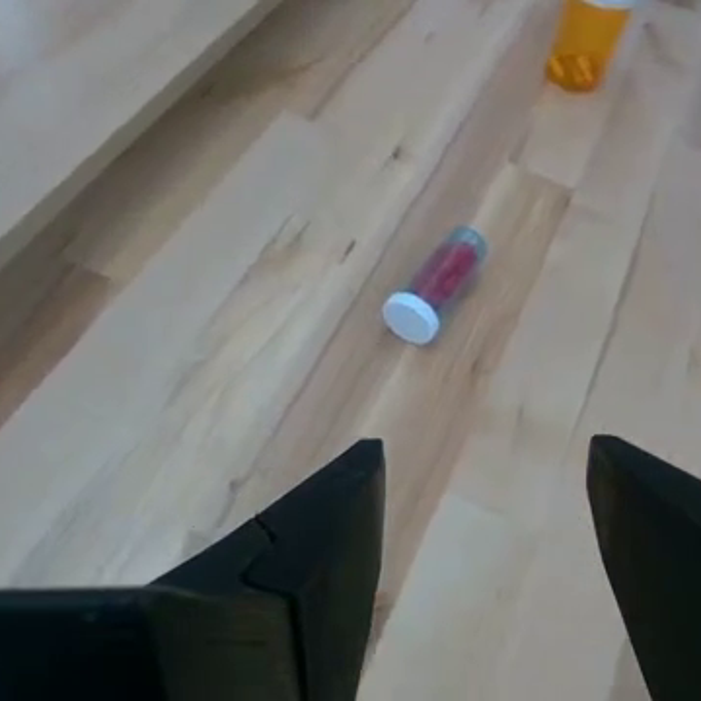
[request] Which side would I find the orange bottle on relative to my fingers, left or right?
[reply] Right
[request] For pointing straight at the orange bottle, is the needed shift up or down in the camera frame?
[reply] Up
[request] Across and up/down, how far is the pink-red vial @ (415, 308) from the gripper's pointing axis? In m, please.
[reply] Left by 0.017 m and down by 0.021 m
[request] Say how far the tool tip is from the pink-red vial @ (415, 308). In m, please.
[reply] About 0.180 m
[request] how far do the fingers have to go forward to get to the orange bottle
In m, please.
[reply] About 0.348 m
